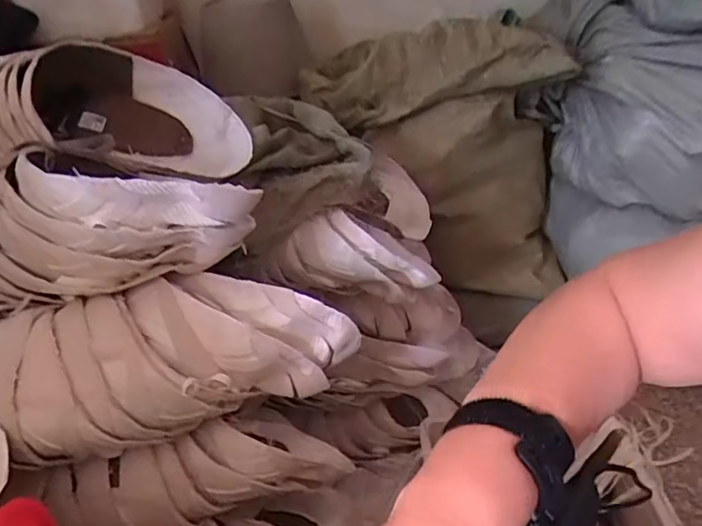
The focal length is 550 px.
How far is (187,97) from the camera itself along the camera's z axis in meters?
0.638

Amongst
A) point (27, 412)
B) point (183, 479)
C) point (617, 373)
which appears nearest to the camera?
point (617, 373)

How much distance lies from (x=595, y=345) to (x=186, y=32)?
3.680ft

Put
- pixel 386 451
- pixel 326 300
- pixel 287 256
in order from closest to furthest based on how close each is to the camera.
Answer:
pixel 287 256 → pixel 326 300 → pixel 386 451

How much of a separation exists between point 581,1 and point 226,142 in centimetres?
124.5

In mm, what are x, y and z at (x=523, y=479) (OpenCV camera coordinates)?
(86, 108, 272)

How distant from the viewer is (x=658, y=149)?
1068 mm

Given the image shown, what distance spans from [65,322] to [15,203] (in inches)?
4.56

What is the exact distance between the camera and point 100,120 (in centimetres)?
62.1

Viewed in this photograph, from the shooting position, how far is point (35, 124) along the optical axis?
546mm

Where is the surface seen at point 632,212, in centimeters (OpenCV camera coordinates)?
(60.6, -10.8, 117.5)

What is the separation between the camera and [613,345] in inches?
13.08

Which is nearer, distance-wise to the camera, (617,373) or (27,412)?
(617,373)

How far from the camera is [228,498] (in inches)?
23.74

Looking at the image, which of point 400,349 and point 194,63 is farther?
point 194,63

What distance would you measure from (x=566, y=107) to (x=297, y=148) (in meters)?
0.813

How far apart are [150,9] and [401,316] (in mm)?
709

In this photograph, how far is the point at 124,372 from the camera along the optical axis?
1.644ft

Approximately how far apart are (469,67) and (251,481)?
2.762ft

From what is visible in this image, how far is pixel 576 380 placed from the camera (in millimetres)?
320

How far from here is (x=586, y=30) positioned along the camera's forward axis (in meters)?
1.387

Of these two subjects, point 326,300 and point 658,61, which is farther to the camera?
point 658,61

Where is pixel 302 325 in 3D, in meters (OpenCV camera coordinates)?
(-0.051, 0.067, 0.581)
